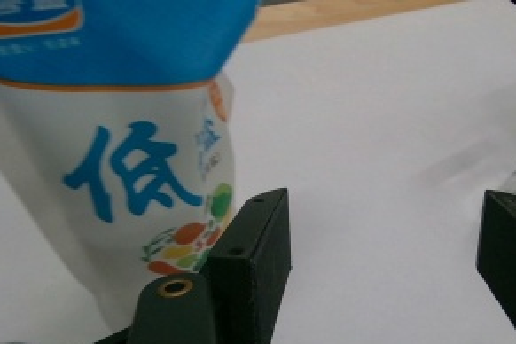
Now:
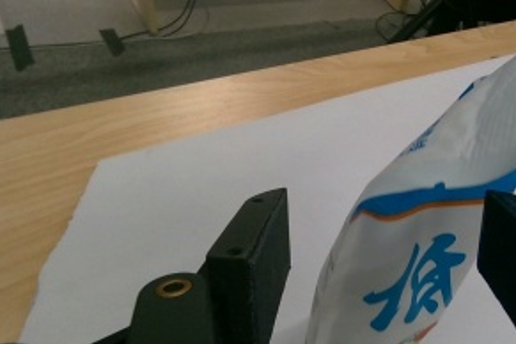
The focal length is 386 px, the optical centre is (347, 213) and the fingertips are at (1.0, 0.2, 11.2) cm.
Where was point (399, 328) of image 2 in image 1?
[131, 220]
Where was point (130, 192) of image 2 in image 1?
out of view
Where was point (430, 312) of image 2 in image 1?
[166, 207]
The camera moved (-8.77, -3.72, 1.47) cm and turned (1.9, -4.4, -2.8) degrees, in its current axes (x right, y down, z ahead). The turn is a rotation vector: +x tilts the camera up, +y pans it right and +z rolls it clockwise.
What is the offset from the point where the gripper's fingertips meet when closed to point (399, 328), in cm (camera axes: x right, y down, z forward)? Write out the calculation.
Same point in image 1: (131, 220)
Lens distortion: small
Without the rotation = (131, 220) rotated by (-1.9, 4.4, 2.8) degrees = (168, 223)
Shift in x = 168 - 399 = -231 px
Pixels from centre = 168 - 347 = -179 px
Depth = (focal length * move right - pixels from centre * move ahead) / shift = (386 * (-8.77) - (-179) * 1.47) / (-231) = (-3385.22 - (-263.13)) / (-231) = -3122.09 / (-231) = 13.5 cm
Right of the camera = (x - centre x) * depth / focal length = (399 - 347) * 13.5 / 386 = 1.8 cm
Down from the camera = (y - centre y) * depth / focal length = (328 - 213) * 13.5 / 386 = 4.0 cm
From the fingertips = (right, down, depth) - fingertips = (1.8, 4.0, 13.5) - (1.0, 0.2, 11.2) = (0.8, 3.8, 2.3) cm
Between the fingers? no
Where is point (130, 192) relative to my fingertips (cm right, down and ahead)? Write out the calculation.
Same point in image 1: out of view, so can't triangulate
Estimated depth ~ 24.3 cm
Right of the camera = (x - centre x) * depth / focal length = (130 - 347) * 24.3 / 386 = -13.7 cm
Down from the camera = (y - centre y) * depth / focal length = (192 - 213) * 24.3 / 386 = -1.3 cm
From the fingertips = (right, down, depth) - fingertips = (-13.7, -1.3, 24.3) - (1.0, 0.2, 11.2) = (-14.7, -1.5, 13.1) cm
Between the fingers? no
